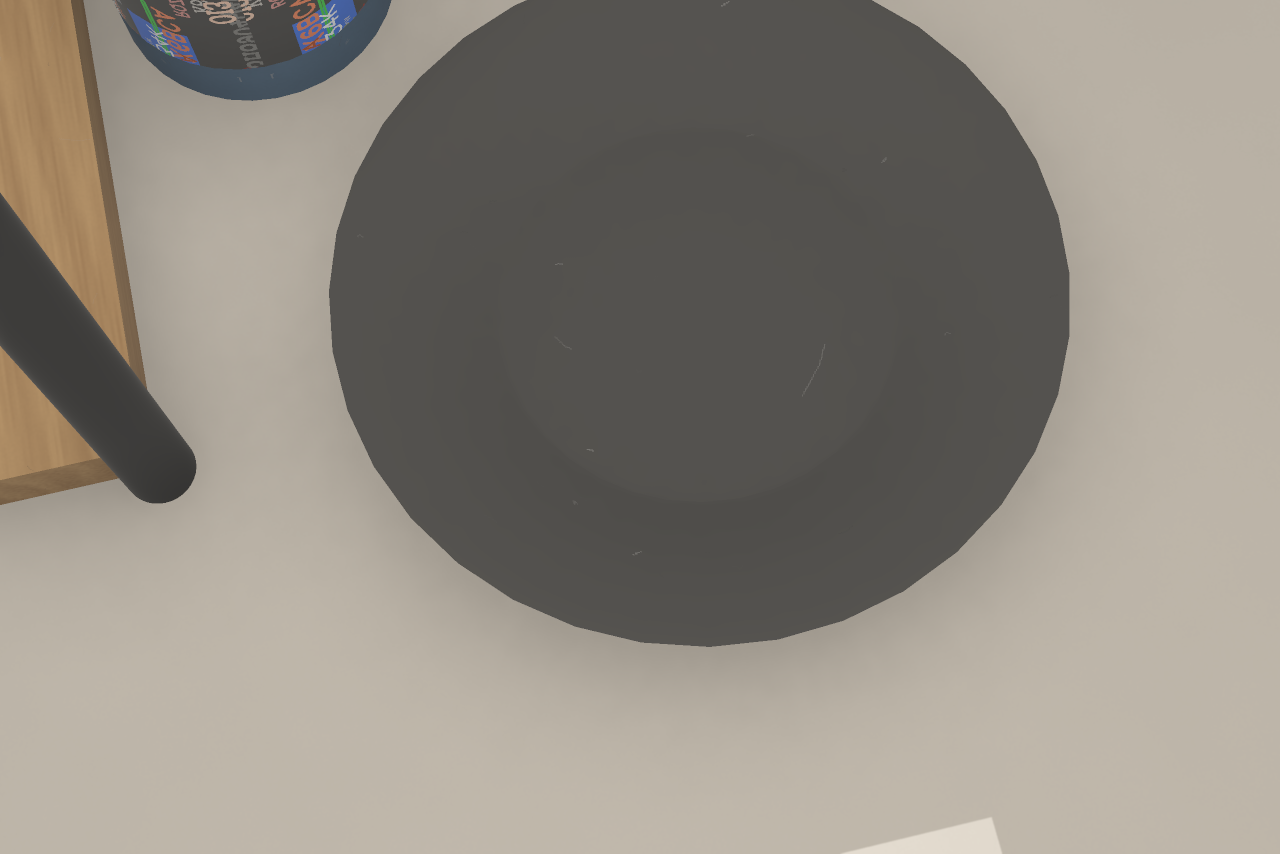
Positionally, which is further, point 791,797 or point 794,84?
point 794,84

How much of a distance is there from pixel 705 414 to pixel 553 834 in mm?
95

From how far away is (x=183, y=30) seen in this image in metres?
0.43

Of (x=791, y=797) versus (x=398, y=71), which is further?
(x=398, y=71)

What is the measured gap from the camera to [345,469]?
431mm

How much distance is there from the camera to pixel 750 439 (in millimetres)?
428

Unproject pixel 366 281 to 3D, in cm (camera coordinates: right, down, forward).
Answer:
(-5.9, -3.1, 42.7)

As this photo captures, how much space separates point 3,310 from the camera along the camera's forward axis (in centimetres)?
32.4

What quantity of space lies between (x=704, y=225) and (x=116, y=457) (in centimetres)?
13.9

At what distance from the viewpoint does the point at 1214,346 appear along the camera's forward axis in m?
0.44

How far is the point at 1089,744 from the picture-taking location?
41.0 centimetres

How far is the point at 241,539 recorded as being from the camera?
426 mm

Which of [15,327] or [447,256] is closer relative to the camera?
[15,327]

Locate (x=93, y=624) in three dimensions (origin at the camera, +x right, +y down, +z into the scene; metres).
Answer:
(-0.117, 0.042, 0.421)

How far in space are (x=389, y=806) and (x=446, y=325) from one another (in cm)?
10.4

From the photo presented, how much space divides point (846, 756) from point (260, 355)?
0.16m

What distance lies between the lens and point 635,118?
45.1 centimetres
